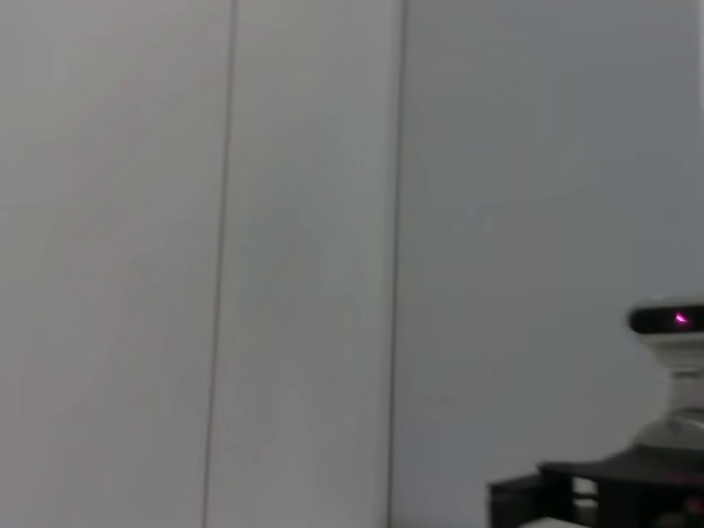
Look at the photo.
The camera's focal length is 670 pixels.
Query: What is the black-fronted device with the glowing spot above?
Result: It is above a black bracket-like part at the lower right.
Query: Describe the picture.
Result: A plain, pale grey wall with two thin, near-vertical seams fills most of the view, with part of a white and black device showing a small pink light at the lower right.
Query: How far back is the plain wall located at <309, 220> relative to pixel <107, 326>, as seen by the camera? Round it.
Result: Approximately 25 centimetres.
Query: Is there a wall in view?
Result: Yes, there is.
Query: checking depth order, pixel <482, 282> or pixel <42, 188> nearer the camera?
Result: Pixel <42, 188>.
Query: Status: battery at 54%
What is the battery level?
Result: 54%
